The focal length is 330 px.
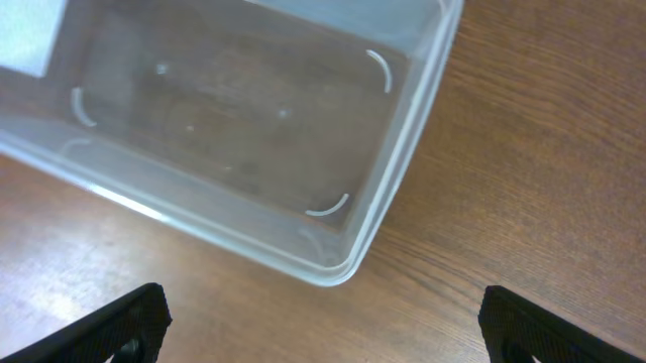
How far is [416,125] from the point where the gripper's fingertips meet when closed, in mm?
121

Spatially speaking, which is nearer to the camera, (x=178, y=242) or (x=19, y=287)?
(x=178, y=242)

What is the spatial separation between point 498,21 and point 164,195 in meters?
0.329

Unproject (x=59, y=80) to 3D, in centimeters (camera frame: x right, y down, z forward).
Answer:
(-25.5, -9.8, 31.7)

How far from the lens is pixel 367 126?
0.925 feet

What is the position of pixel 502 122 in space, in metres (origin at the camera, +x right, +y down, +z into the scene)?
(0.150, -0.048, 0.268)

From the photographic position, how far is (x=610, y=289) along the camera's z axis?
0.260 meters

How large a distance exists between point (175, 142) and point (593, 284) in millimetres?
376

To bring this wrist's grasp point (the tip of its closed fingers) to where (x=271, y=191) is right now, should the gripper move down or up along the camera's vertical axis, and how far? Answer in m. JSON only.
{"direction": "up", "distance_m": 0.025}

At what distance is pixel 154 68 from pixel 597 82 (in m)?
0.380

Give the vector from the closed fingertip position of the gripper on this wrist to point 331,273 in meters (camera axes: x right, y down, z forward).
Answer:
(0.007, 0.019, 0.093)

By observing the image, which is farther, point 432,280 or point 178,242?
point 178,242

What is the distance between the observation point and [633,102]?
0.841 feet

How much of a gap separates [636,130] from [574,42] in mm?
84

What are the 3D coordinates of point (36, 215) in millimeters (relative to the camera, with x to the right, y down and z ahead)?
(-282, 35, 323)

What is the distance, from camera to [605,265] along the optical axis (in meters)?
0.260

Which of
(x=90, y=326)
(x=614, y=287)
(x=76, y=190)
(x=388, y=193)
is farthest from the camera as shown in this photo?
(x=76, y=190)

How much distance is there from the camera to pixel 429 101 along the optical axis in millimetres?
181

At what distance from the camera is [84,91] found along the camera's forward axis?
31.4 cm

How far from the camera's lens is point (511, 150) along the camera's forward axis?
26.8 centimetres

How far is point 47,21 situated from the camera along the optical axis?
10.94 inches

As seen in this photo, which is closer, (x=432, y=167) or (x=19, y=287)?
(x=432, y=167)

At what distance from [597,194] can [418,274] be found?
156mm

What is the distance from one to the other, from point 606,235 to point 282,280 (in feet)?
0.883

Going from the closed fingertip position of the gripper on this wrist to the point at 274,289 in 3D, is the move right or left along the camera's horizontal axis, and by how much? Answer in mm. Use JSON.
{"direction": "left", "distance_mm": 41}

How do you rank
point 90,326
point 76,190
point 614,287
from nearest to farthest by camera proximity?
point 90,326 → point 614,287 → point 76,190

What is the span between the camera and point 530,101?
26.5cm
